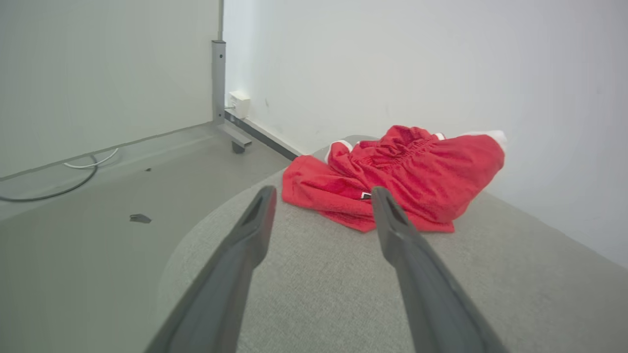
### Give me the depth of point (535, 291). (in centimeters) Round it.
27 cm.

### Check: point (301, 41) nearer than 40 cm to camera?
No.

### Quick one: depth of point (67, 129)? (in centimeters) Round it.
56 cm.

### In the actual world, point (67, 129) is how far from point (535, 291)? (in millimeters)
969 mm.

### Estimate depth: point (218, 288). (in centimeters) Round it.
6 cm.

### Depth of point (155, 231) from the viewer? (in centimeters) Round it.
59 cm.

